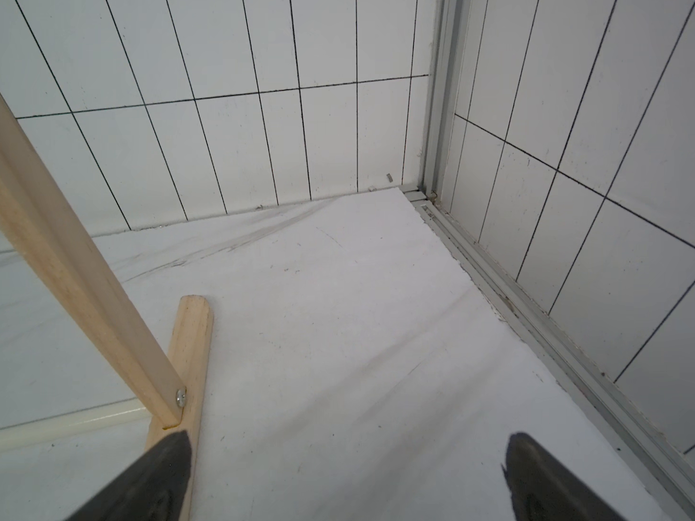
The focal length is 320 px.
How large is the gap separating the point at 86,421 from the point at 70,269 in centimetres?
14.8

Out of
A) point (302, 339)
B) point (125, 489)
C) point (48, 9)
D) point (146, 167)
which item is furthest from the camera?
point (146, 167)

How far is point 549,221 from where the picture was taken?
0.308 metres

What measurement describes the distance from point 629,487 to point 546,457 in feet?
0.556

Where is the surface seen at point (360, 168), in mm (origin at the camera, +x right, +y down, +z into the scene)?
(18, -126, 469)

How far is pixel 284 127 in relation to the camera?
416 mm

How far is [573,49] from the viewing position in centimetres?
25.5

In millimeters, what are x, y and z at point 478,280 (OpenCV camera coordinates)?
(146, 21, 357)

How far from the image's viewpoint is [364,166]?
1.540 feet

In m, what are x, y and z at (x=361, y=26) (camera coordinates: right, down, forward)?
(0.016, -0.256, 0.380)

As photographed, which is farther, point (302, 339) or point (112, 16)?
point (112, 16)

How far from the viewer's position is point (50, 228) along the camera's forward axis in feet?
0.434

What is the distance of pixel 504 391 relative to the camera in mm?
229

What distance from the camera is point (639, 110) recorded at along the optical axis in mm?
217

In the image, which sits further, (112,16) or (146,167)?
(146,167)

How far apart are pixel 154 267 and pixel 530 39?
43.5 cm

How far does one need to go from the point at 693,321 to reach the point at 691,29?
0.535ft

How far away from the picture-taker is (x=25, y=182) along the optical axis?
123 mm

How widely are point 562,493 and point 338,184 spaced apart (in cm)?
43.5

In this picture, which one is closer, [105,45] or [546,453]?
[546,453]

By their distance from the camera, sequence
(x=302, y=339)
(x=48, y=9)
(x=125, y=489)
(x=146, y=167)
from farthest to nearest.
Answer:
(x=146, y=167), (x=48, y=9), (x=302, y=339), (x=125, y=489)

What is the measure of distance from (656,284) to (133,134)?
0.520 m

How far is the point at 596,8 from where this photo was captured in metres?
0.233
